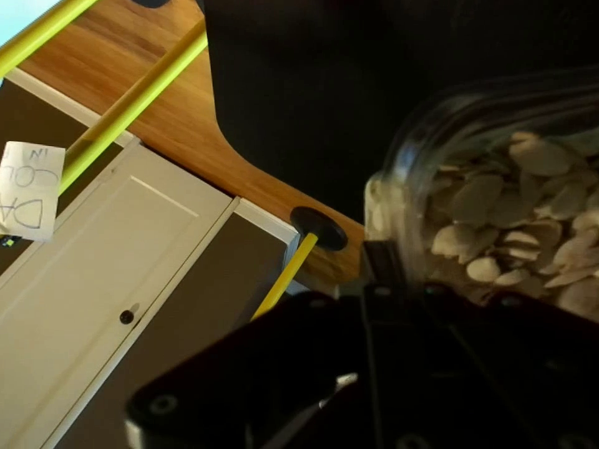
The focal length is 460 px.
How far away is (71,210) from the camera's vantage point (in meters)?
4.39

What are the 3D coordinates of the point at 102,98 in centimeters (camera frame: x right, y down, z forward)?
(-176.3, -112.4, 408.2)

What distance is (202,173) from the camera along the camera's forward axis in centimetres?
456.3

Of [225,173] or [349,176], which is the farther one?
[225,173]

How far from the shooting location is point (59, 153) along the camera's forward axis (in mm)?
1364

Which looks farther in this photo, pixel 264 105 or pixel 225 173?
pixel 225 173

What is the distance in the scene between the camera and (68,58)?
12.298 ft

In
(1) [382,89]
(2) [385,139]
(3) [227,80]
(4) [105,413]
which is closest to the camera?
(1) [382,89]

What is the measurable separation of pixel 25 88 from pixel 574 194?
5410 mm

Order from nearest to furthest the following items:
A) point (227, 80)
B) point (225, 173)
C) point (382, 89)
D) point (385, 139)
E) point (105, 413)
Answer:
point (382, 89), point (385, 139), point (227, 80), point (105, 413), point (225, 173)

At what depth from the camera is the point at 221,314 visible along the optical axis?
13.705ft

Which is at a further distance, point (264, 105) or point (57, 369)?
point (57, 369)

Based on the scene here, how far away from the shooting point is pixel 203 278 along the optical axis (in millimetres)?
4288

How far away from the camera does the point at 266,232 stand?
4.61 metres

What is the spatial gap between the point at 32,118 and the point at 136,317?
2.30 metres

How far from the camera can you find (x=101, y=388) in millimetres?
3744

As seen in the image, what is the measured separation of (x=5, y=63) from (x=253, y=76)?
1928mm

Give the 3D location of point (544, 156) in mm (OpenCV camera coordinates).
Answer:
(93, -26, 175)

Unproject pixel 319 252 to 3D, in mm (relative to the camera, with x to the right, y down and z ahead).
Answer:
(197, 271, 4473)

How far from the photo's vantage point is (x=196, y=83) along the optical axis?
3173mm

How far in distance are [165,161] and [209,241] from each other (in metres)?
1.03

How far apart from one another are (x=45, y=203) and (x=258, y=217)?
329.8 centimetres

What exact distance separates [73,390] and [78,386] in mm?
46
